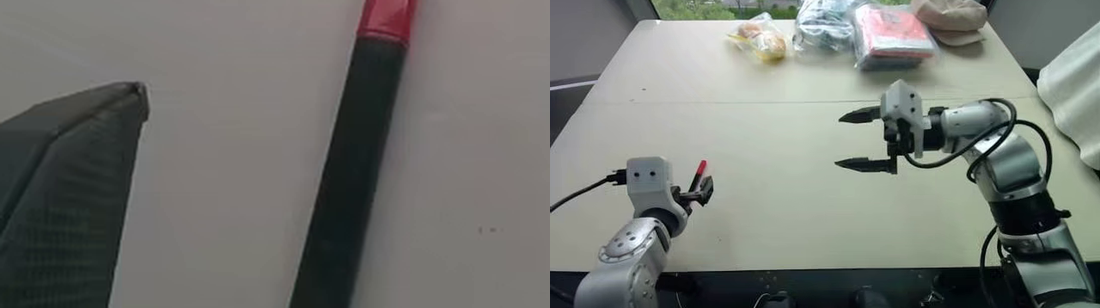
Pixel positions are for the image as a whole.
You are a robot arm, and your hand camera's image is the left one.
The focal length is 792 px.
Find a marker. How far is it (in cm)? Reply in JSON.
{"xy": [341, 231], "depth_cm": 14.5}
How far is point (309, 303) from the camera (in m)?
0.141
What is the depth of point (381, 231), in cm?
15.0
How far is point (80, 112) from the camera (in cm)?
8.5
